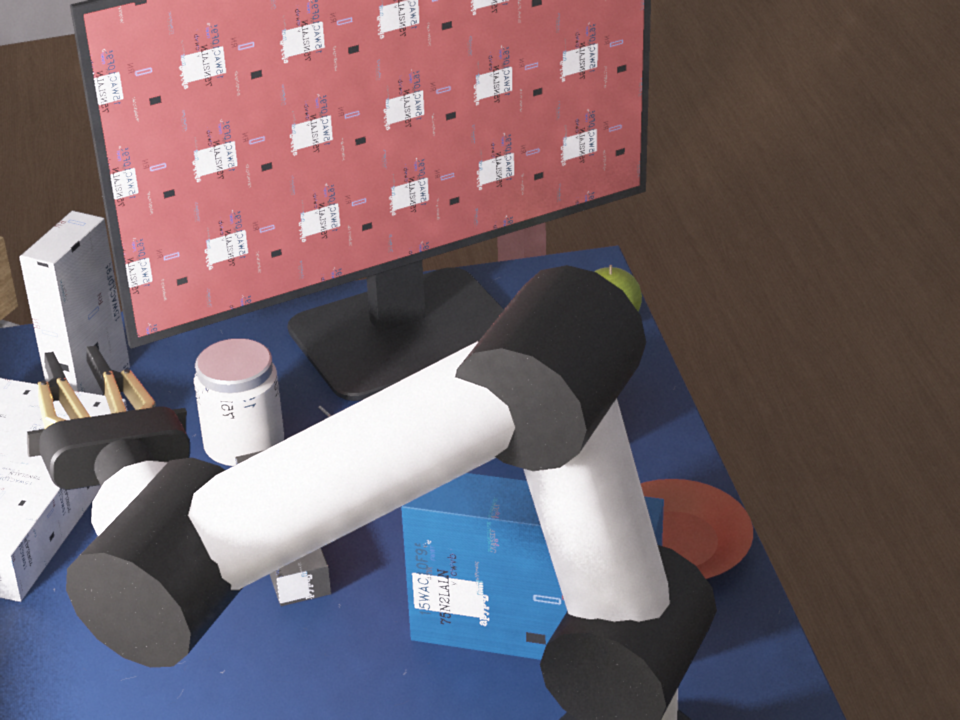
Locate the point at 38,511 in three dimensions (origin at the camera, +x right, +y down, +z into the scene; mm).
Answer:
(-404, 139, 1716)

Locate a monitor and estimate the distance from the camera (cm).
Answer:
[350, 157], 186.1 cm

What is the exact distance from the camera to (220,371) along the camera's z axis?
1.80m

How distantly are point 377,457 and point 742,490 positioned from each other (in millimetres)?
1739

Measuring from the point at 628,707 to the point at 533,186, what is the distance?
0.76m

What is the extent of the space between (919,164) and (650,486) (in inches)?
83.43

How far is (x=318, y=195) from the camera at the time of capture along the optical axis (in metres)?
1.87

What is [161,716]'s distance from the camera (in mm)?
1584

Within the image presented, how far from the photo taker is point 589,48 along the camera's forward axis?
75.96 inches

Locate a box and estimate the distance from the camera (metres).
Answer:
(75,298), 1.862 metres

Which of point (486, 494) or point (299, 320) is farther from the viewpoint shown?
point (299, 320)

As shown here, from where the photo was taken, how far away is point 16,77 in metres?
4.13

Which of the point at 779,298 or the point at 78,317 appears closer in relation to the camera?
the point at 78,317

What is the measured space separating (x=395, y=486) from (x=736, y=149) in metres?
2.63

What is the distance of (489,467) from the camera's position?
1837mm

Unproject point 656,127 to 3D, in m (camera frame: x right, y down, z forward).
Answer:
(0.364, -0.479, 3.863)

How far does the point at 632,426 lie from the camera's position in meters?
1.88

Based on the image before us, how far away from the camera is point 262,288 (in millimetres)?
1895

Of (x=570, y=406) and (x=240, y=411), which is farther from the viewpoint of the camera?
(x=240, y=411)
